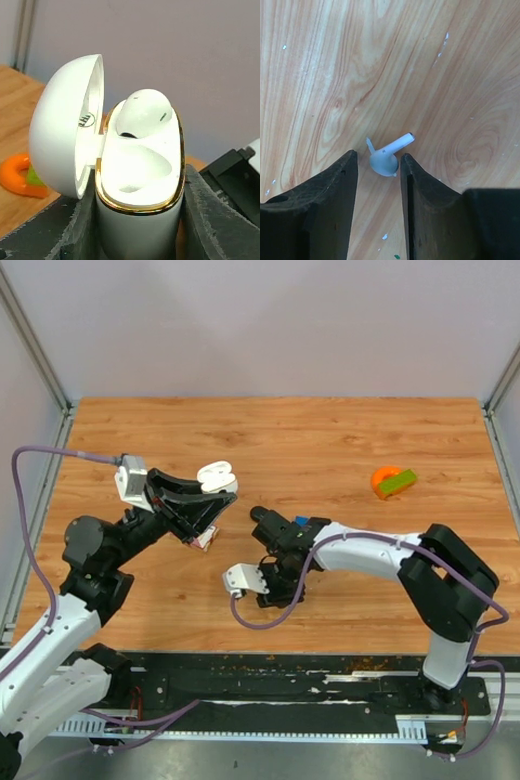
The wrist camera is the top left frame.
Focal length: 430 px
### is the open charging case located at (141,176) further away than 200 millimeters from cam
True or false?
false

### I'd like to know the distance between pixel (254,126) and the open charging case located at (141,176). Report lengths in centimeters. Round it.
I get 77 centimeters.

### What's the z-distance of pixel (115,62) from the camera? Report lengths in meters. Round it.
Its depth is about 0.92 meters.

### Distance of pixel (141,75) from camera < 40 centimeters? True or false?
false

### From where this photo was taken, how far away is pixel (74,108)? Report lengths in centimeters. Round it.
It's roughly 10 centimeters from the lens.

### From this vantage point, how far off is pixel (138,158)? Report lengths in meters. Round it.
Close to 0.11 meters.

